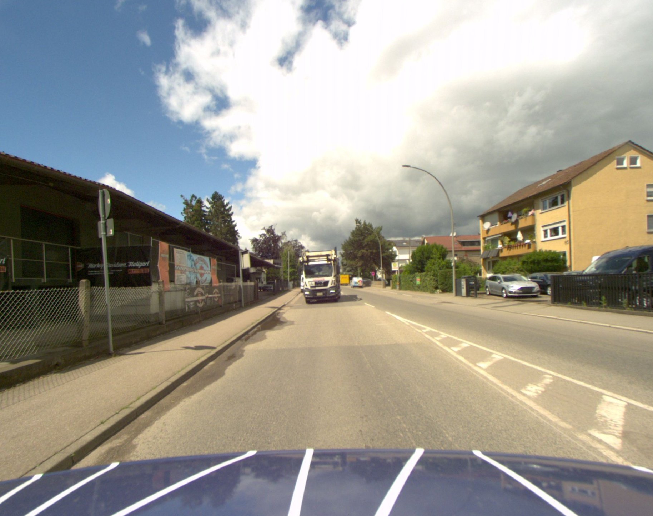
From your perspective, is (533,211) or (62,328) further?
(533,211)

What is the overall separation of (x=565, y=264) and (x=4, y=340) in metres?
41.0

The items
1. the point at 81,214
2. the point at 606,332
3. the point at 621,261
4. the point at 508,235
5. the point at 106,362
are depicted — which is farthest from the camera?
the point at 508,235

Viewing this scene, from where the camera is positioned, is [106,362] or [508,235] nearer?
[106,362]

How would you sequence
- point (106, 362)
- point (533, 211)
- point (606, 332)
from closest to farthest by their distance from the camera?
point (106, 362), point (606, 332), point (533, 211)

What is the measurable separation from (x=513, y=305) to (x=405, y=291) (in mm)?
17701

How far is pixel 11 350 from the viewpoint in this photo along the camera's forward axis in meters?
6.56

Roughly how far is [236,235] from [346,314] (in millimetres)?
62724

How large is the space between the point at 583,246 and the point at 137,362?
3463 centimetres

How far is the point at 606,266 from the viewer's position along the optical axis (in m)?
15.5

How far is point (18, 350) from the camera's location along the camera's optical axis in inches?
261

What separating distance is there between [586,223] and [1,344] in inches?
1477

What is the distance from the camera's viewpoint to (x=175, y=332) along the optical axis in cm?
959

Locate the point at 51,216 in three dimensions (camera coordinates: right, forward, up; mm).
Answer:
(-10368, 11873, 1518)

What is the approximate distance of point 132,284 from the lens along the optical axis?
10292 mm

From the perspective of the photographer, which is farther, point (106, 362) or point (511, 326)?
point (511, 326)

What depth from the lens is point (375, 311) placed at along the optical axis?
16.1 m

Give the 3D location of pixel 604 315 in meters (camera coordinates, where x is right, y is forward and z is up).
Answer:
(10.06, 12.23, -2.12)

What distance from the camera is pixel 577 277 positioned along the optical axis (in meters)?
13.7

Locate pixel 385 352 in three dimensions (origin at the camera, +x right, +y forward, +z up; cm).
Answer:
(130, 725, -215)

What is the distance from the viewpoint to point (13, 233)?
999 cm

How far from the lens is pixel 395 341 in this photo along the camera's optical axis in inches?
331

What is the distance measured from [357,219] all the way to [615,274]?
49520mm
